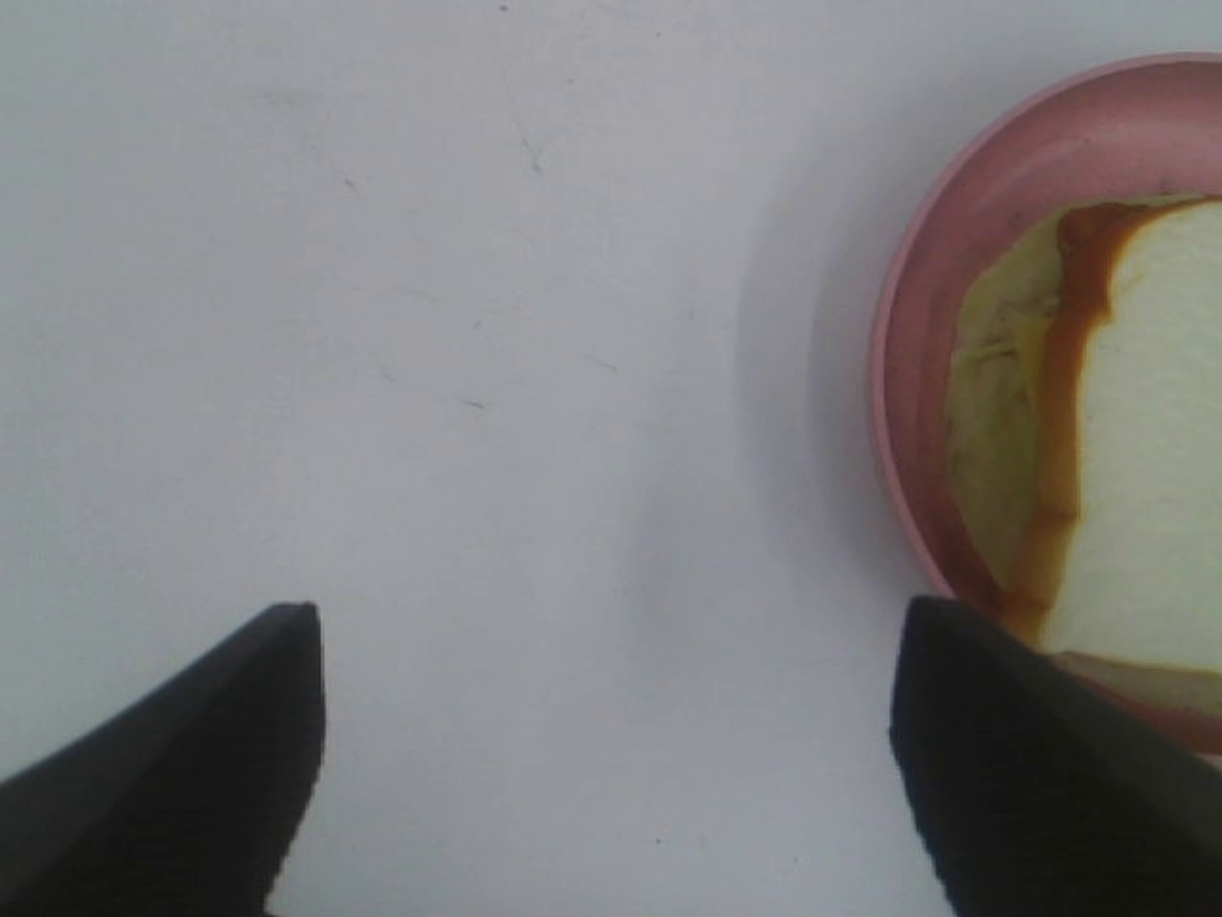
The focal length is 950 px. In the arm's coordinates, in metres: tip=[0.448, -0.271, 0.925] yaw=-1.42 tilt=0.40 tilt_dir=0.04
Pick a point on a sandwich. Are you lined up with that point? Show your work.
Sandwich: pixel (1146, 440)
Going straight down, the gripper lands at: (569, 537)
Offset right in the image ≈ 0.156 m
Offset up in the image ≈ 0.032 m
Image right, in the arm's axes = (cos(yaw), sin(yaw)) = (cos(-1.42), sin(-1.42)) = (0.150, -0.989)
Image up, in the arm's axes = (-sin(yaw), cos(yaw)) = (0.989, 0.150)
Move = offset right × image right + offset up × image up = 0.156 × (0.150, -0.989) + 0.032 × (0.989, 0.150) = (0.055, -0.149) m
New position = tip + move = (0.448, -0.271) + (0.055, -0.149) = (0.503, -0.420) m
Length of the move = √(0.055² + (-0.149)²) = 0.159 m
Lined up (within 0.02 m)? 0.159 ≥ 0.02, so no
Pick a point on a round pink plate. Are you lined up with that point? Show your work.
Round pink plate: pixel (915, 342)
Going straight down, the gripper lands at: (569, 537)
Offset right in the image ≈ 0.108 m
Offset up in the image ≈ 0.064 m
Image right, in the arm's axes = (cos(yaw), sin(yaw)) = (cos(-1.42), sin(-1.42)) = (0.150, -0.989)
Image up, in the arm's axes = (-sin(yaw), cos(yaw)) = (0.989, 0.150)
Move = offset right × image right + offset up × image up = 0.108 × (0.150, -0.989) + 0.064 × (0.989, 0.150) = (0.079, -0.097) m
New position = tip + move = (0.448, -0.271) + (0.079, -0.097) = (0.527, -0.368) m
Length of the move = √(0.079² + (-0.097)²) = 0.125 m
Lined up (within 0.02 m)? 0.125 ≥ 0.02, so no
